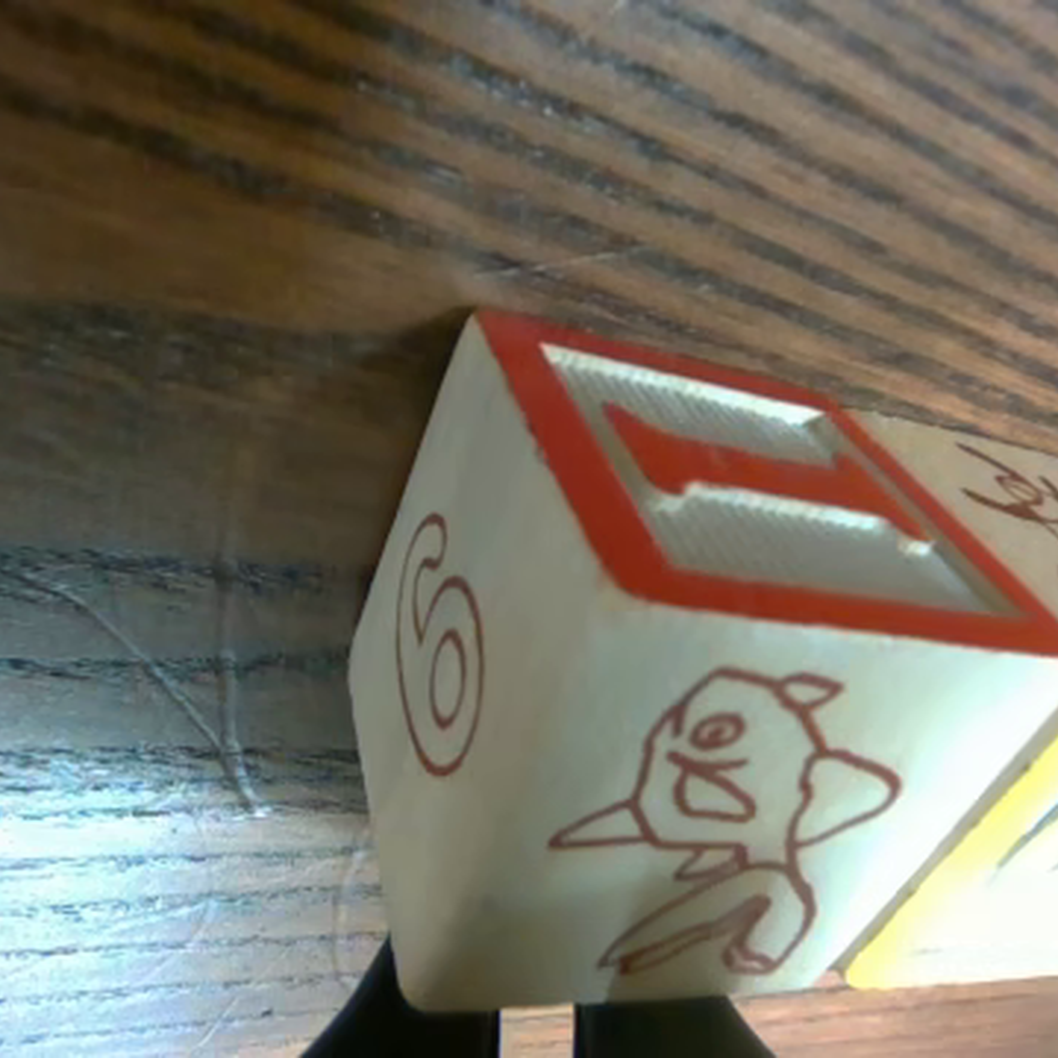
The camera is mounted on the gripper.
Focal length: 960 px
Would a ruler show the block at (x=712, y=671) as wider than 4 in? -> no
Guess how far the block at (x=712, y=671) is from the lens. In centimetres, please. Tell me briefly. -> The block at (x=712, y=671) sits 4.2 cm from the camera.
